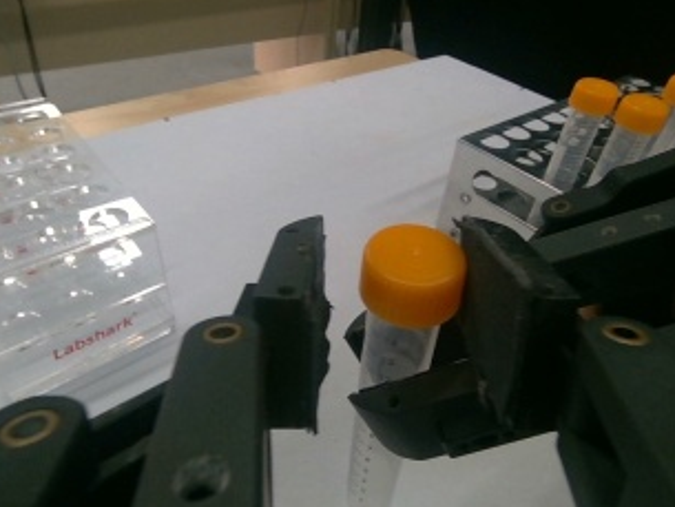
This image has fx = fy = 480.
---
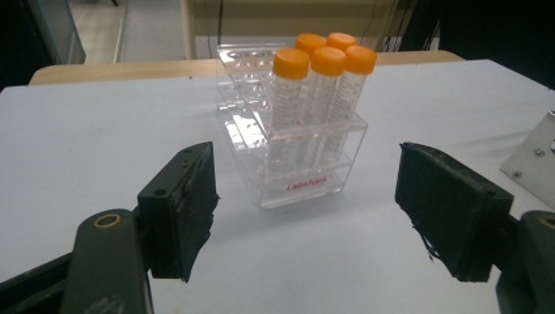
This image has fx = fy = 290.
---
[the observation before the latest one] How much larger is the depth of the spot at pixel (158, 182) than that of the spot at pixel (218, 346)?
29.7 centimeters.

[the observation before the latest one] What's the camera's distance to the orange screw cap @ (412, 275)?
8.7 centimeters.

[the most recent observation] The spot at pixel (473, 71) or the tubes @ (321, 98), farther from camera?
The spot at pixel (473, 71).

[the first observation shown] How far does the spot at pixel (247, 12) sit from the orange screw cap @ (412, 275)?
173.7 centimeters.

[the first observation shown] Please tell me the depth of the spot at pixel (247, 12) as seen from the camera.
159.2 centimeters.

